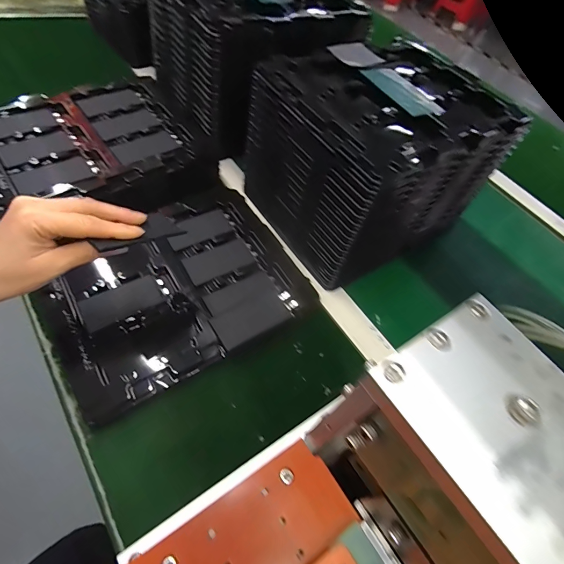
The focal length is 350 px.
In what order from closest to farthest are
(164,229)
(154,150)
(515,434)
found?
(515,434)
(164,229)
(154,150)

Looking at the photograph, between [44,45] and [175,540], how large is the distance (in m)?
0.95

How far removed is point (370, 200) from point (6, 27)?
2.877 feet

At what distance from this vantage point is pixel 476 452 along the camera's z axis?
0.452 ft

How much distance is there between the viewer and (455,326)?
0.17 metres

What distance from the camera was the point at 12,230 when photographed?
272 millimetres

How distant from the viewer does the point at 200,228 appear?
0.46m

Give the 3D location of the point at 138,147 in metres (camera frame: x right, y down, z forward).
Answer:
(-0.199, -0.187, 0.493)

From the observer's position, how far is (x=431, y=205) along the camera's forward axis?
1.457 feet

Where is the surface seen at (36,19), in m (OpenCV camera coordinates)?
(-0.519, -0.555, 0.748)

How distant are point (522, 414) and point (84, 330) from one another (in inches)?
15.09

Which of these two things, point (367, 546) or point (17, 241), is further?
point (17, 241)

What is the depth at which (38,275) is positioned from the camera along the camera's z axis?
285 millimetres

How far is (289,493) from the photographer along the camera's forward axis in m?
0.24

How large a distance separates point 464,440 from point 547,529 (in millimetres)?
36

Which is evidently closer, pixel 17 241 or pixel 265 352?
pixel 17 241

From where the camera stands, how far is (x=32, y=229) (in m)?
0.27

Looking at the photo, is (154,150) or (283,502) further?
(154,150)

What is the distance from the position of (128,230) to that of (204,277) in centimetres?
13.4

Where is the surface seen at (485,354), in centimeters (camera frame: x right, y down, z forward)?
(9.3, 3.3, 16.2)

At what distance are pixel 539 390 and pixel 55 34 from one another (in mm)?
1025

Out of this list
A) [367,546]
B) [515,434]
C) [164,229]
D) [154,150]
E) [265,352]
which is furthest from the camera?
[154,150]

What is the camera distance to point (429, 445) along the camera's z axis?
0.14 meters
